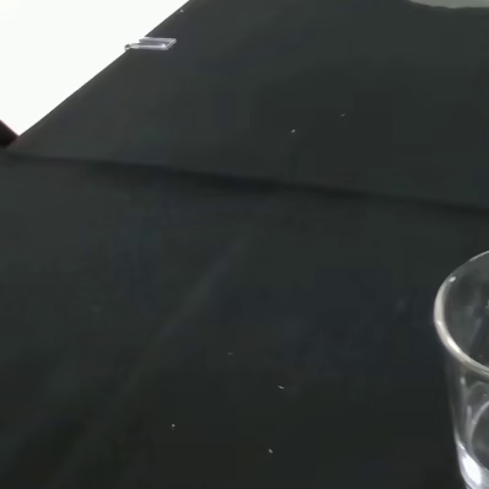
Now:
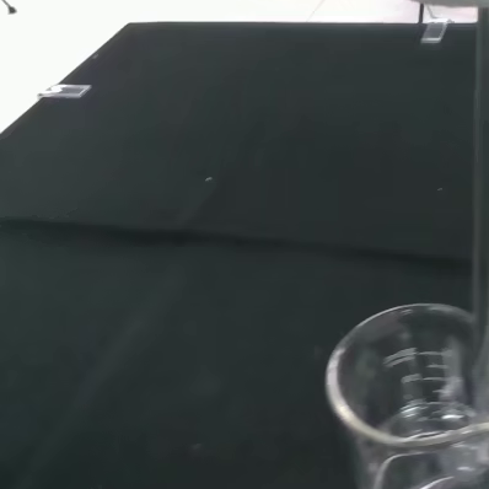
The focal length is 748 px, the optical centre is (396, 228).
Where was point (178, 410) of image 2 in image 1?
[264, 352]
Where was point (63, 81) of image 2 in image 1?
[150, 34]
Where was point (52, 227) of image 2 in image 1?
[138, 171]
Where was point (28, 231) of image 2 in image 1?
[116, 174]
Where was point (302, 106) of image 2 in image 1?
[387, 63]
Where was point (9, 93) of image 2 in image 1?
[85, 61]
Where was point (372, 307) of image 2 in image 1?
[461, 262]
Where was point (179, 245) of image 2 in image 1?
[264, 193]
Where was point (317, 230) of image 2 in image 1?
[403, 184]
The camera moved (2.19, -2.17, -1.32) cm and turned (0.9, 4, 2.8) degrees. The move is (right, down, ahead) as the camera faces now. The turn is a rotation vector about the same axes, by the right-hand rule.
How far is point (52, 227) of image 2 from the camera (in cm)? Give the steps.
Same point in image 1: (138, 171)
Lens distortion: small
Without the rotation = (138, 171) rotated by (-0.9, -4, -2.8) degrees = (76, 196)
Disparity in y = 196 - 227 = -31 px
Pixels from centre = 196 - 228 = -32 px
Depth = (focal length * move down - pixels from centre * move ahead) / disparity = (748 * (-2.17) - (-32) * (-1.32)) / (-31) = (-1623.16 - 42.24) / (-31) = -1665.4 / (-31) = 53.7 cm
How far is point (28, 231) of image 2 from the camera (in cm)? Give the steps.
Same point in image 1: (116, 174)
Lens distortion: too large to triangulate
Depth by eye ≈ 54.2 cm
